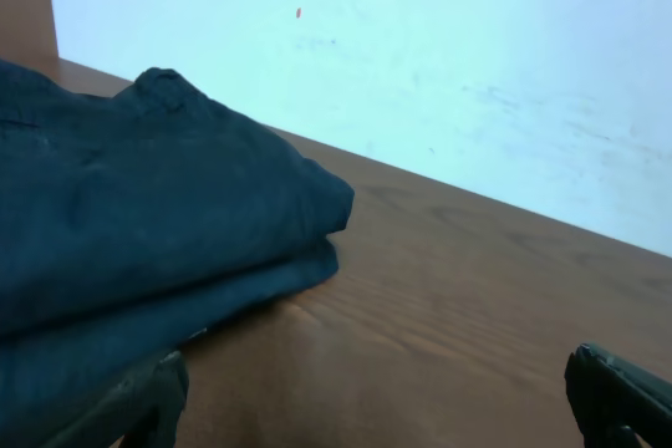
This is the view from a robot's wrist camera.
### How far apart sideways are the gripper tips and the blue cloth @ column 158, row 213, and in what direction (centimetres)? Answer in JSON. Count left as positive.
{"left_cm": 11.0}

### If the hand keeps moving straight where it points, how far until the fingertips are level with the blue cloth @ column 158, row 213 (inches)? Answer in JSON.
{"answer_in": 4.5}

